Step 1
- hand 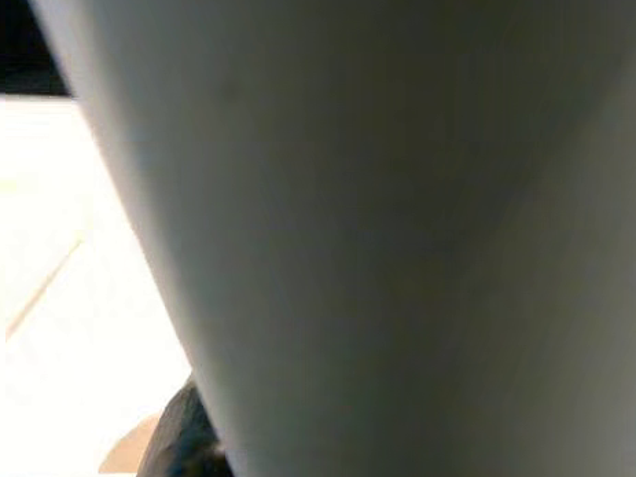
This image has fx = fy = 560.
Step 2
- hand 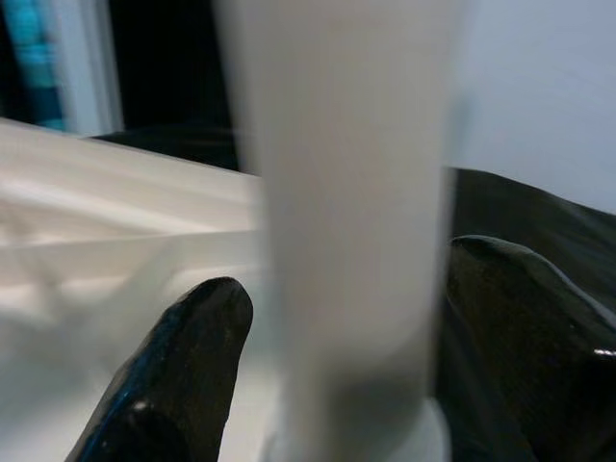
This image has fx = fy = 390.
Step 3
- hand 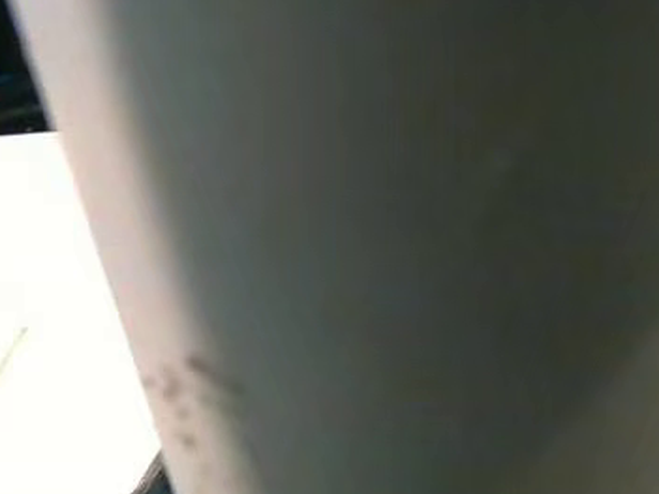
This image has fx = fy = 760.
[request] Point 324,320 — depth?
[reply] About 5.0 centimeters
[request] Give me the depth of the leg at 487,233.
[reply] About 4.5 centimeters
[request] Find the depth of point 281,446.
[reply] About 5.5 centimeters
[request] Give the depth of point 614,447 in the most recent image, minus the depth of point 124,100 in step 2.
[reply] -80.6 centimeters
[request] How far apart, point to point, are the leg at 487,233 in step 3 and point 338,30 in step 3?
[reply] About 1.5 centimeters
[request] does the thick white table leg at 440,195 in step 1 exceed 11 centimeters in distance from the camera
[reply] No
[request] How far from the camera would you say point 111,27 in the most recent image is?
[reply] About 4.8 centimeters
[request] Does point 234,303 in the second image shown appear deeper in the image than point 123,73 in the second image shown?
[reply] No
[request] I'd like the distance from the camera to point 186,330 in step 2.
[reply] About 7.1 centimeters
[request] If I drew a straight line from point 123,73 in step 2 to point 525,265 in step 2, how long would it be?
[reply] About 94.9 centimeters
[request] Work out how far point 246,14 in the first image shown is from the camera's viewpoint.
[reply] About 4.2 centimeters
